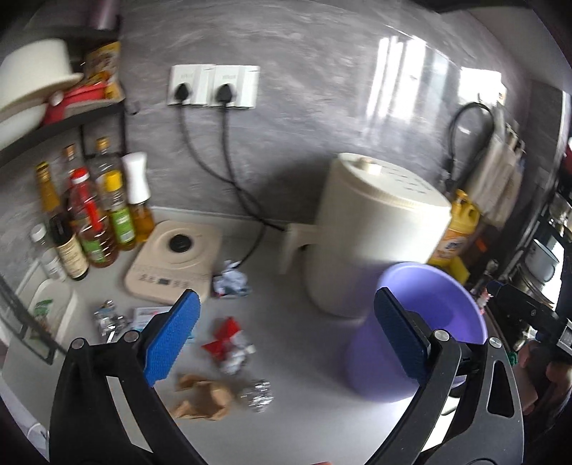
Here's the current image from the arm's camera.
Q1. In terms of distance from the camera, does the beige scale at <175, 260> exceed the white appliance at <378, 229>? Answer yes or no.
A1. Yes.

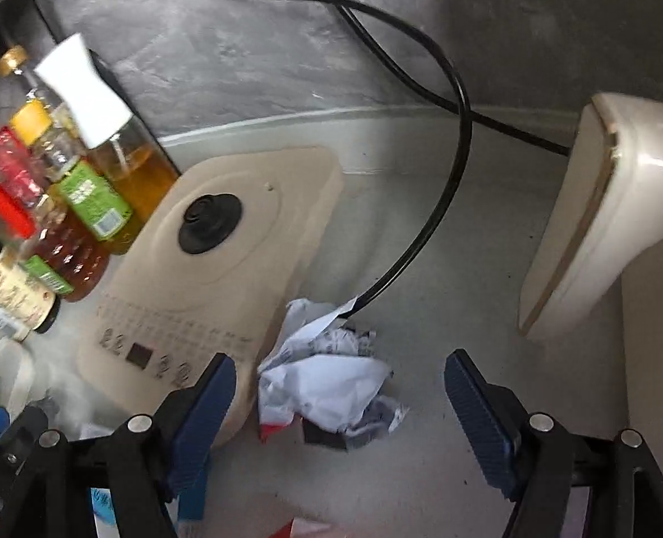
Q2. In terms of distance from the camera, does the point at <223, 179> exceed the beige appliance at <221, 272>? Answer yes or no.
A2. Yes.

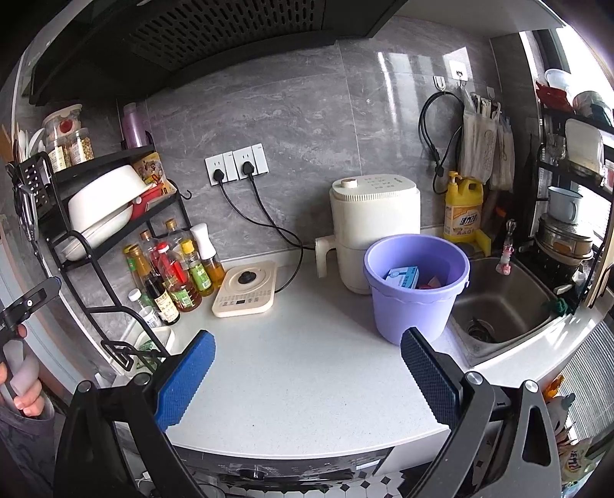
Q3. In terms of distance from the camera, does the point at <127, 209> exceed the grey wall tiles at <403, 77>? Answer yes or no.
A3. No.

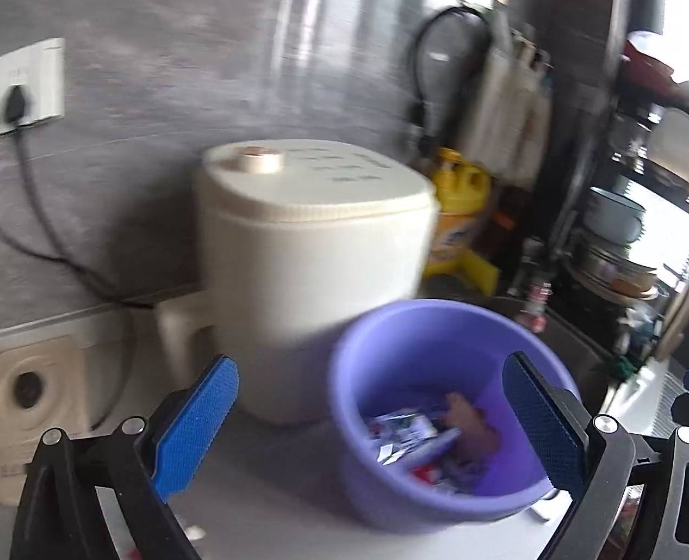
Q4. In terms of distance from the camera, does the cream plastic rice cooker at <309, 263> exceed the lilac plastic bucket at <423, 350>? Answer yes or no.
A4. No.

